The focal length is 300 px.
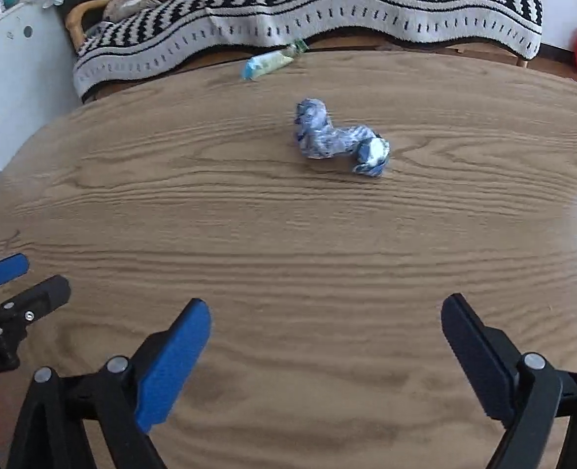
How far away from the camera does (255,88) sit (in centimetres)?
30.5

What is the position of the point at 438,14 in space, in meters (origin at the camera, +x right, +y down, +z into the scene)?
(0.396, -0.613, 0.592)

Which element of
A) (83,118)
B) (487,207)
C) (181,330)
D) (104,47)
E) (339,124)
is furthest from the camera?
(104,47)

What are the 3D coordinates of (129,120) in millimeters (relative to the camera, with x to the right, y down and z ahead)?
(-210, -142, 331)

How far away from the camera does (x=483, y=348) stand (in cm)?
7.1

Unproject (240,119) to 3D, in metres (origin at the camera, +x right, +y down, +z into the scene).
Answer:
(-0.049, -0.109, 0.273)

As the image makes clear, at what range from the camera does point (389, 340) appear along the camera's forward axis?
0.141 meters

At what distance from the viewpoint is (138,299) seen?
0.596 ft

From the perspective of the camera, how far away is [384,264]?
0.165 meters

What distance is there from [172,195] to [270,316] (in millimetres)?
132

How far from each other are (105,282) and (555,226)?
1.084 feet

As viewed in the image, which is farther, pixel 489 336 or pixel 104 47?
pixel 104 47

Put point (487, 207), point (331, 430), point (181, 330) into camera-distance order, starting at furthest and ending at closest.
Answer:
1. point (487, 207)
2. point (331, 430)
3. point (181, 330)

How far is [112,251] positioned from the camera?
209mm

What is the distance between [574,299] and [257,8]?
88.6cm

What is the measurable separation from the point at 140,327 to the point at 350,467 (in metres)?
0.144

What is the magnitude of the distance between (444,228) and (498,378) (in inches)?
4.94

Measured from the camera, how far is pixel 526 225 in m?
0.157

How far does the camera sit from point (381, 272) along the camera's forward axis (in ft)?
0.536

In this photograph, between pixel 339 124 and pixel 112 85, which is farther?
pixel 112 85

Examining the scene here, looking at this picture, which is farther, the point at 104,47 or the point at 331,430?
the point at 104,47

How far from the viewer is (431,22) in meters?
0.616

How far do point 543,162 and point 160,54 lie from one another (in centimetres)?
98.9
